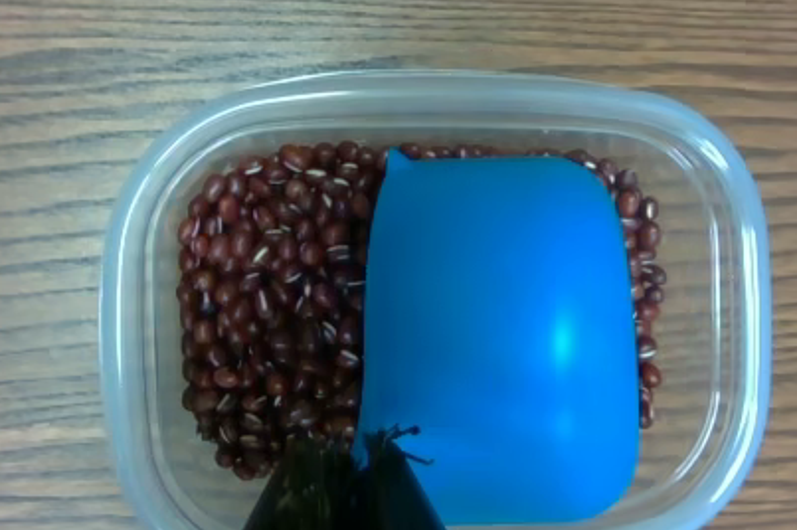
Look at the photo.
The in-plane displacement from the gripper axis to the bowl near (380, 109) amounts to 4mm right and 37mm up.
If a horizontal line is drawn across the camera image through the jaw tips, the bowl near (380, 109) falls above it.
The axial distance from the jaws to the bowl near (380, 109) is 74mm.
